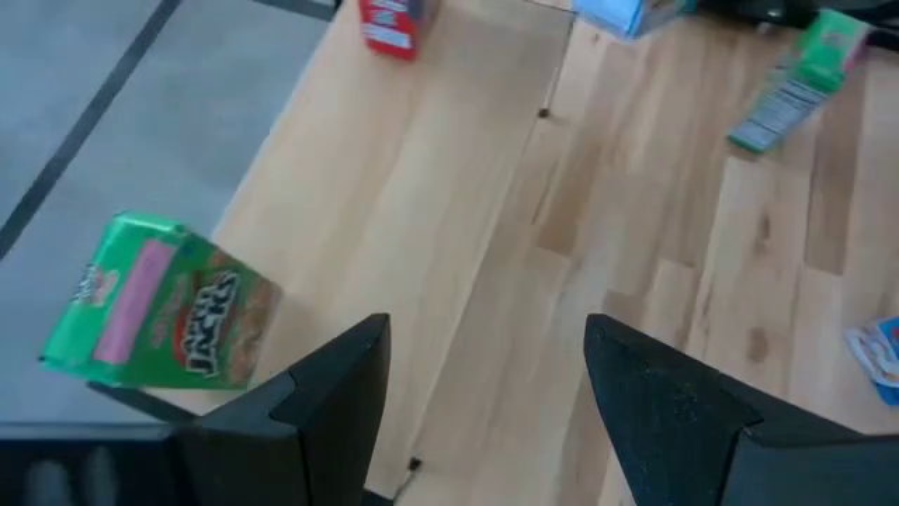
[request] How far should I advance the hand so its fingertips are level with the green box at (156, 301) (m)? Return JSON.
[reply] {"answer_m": 0.09}
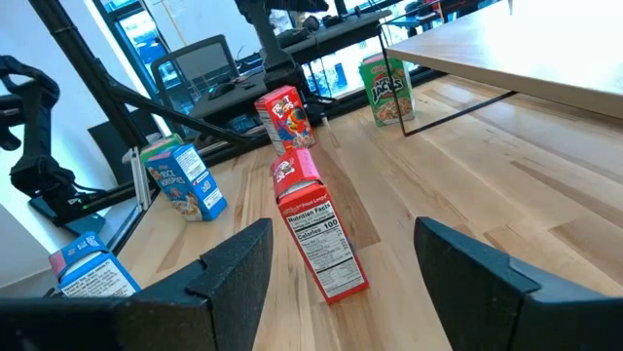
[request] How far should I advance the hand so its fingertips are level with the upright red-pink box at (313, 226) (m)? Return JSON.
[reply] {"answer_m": 0.12}
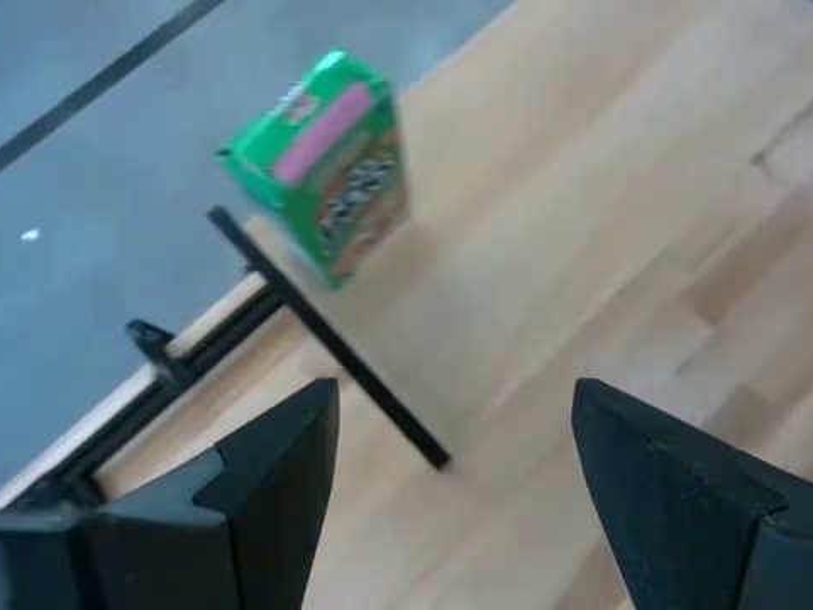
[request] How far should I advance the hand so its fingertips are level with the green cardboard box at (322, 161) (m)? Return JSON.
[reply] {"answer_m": 0.15}
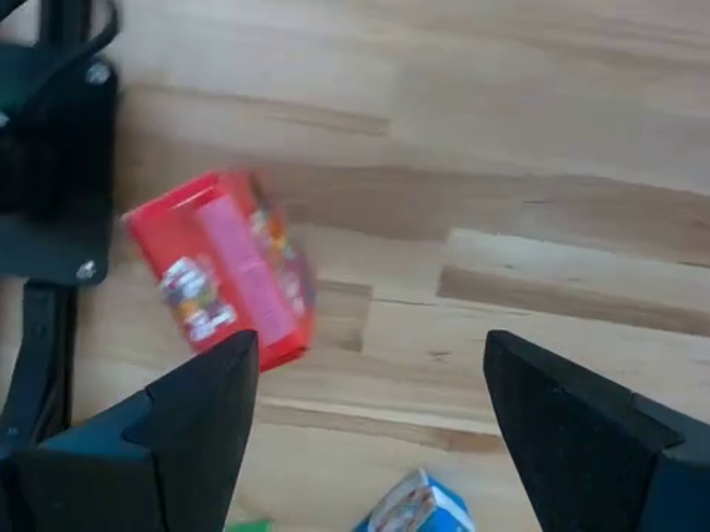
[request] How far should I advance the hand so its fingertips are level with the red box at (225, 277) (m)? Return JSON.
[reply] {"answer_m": 0.06}
